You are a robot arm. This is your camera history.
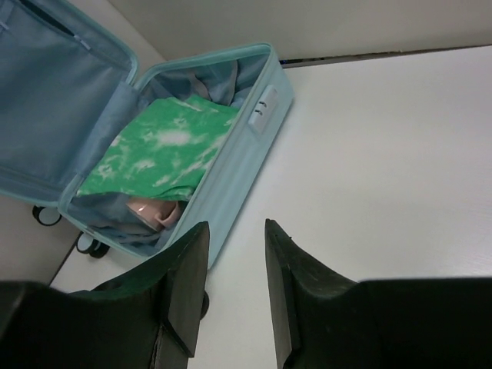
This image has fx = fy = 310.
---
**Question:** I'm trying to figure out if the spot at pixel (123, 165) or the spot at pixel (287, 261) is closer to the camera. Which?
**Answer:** The spot at pixel (287, 261).

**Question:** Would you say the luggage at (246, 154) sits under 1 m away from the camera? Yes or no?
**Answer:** Yes.

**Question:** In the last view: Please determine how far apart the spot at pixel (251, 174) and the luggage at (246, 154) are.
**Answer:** Approximately 0.042 m.

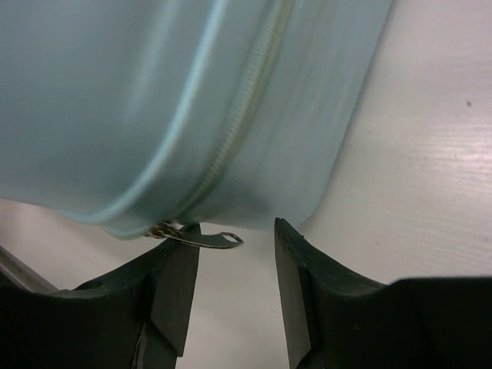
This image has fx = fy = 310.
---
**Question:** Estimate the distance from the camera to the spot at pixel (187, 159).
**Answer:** Approximately 0.111 m.

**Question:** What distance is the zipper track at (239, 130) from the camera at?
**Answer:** Approximately 0.120 m.

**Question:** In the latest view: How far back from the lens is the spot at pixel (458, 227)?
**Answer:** Approximately 0.168 m.

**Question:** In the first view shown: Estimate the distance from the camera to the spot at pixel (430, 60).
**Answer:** Approximately 0.480 m.

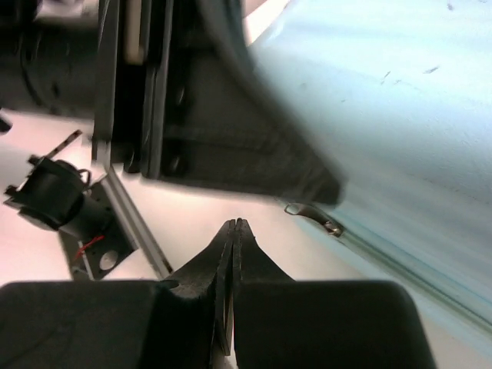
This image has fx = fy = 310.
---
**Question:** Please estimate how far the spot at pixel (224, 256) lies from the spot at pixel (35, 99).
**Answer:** Approximately 0.139 m.

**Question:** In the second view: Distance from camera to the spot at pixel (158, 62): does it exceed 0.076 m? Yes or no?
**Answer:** Yes.

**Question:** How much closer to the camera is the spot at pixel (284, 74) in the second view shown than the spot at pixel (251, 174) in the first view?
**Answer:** 0.381 m.

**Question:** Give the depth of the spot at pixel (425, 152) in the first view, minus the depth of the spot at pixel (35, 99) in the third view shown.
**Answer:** 0.245 m.

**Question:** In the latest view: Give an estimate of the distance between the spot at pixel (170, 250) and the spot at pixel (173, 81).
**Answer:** Approximately 0.329 m.

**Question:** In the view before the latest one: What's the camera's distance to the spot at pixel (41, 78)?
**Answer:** Approximately 0.082 m.

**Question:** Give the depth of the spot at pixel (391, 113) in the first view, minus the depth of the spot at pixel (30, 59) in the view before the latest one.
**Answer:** 0.384 m.

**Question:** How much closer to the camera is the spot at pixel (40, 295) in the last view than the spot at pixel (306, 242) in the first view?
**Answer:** 0.395 m.

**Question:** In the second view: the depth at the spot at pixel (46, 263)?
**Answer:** Approximately 0.412 m.

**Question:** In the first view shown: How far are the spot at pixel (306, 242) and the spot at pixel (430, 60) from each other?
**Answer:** Approximately 0.354 m.

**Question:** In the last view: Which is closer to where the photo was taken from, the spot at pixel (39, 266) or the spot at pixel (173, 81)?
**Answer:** The spot at pixel (173, 81).

